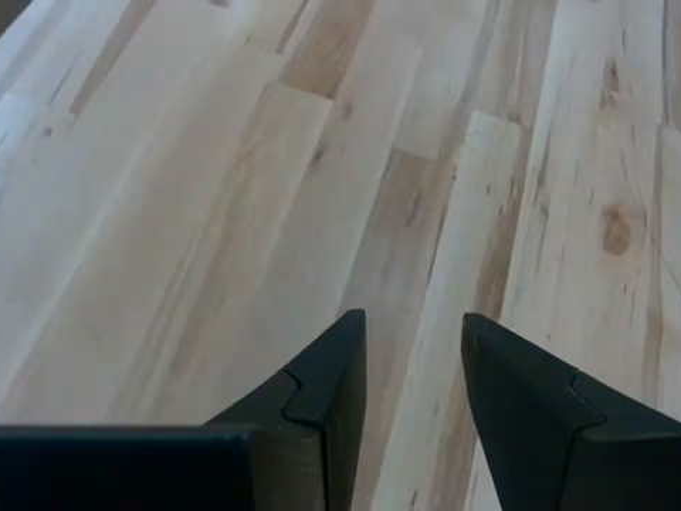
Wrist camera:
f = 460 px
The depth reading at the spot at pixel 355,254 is 26.1cm.
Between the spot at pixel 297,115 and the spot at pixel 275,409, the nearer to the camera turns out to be the spot at pixel 275,409.
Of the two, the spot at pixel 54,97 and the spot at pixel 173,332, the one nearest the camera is the spot at pixel 173,332.
